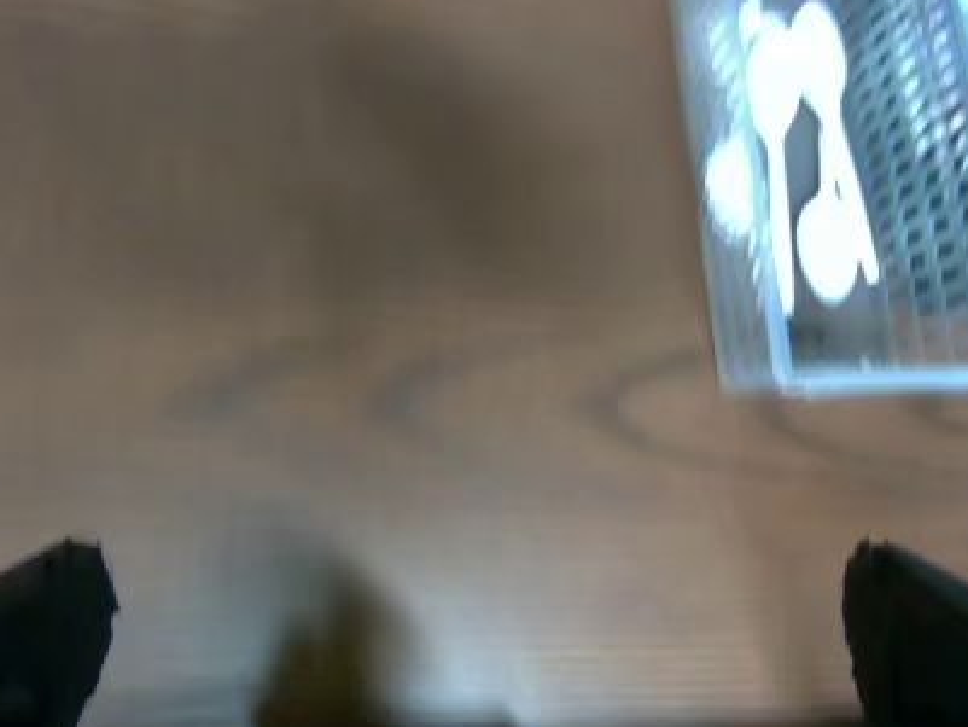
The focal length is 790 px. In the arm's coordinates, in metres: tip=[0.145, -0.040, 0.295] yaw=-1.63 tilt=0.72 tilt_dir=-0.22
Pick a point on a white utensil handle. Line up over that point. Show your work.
White utensil handle: at (836, 153)
Spot straight below the gripper: (378, 527)
Offset right in the picture: about 0.263 m
Offset up in the picture: about 0.216 m
Picture right, in the arm's axes = (cos(yaw), sin(yaw)) = (cos(-1.63), sin(-1.63)) = (-0.059, -0.998)
Picture up, in the arm's axes = (-sin(yaw), cos(yaw)) = (0.998, -0.059)
Move = offset right * picture right + offset up * picture up = 0.263 * (-0.059, -0.998) + 0.216 * (0.998, -0.059) = (0.200, -0.275) m
New position = tip + move = (0.145, -0.040) + (0.200, -0.275) = (0.345, -0.315) m
Distance to move = sqrt(0.200^2 + (-0.275)^2) = 0.340 m
Already lined up (within 0.02 m)? 0.340 >= 0.02, so no
